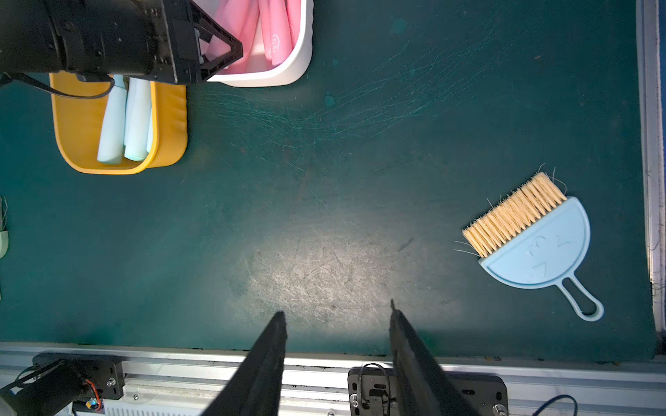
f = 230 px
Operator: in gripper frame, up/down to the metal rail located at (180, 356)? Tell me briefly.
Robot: About 0.310 metres down.
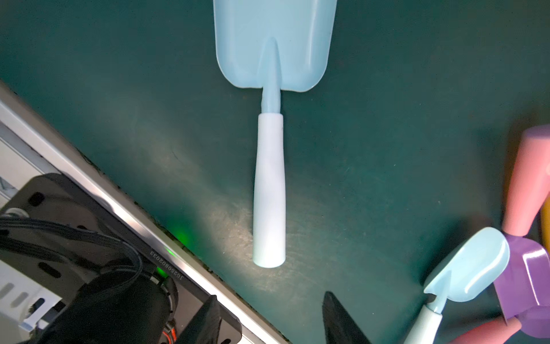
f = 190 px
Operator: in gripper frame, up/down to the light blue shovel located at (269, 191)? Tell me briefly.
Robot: About 0.025 metres up.
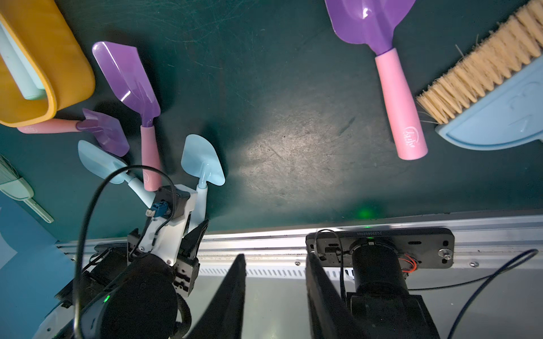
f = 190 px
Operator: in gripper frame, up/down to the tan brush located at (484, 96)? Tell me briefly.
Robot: About 0.059 metres up.
